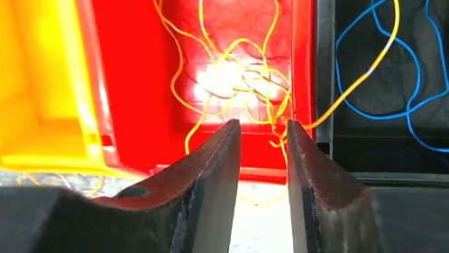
- Is it false that the yellow bin at <37, 109> sits left of the photo's centre?
- no
- Does the right side of the frame lie nearer to the yellow bin at <37, 109> than the left side does?
- no
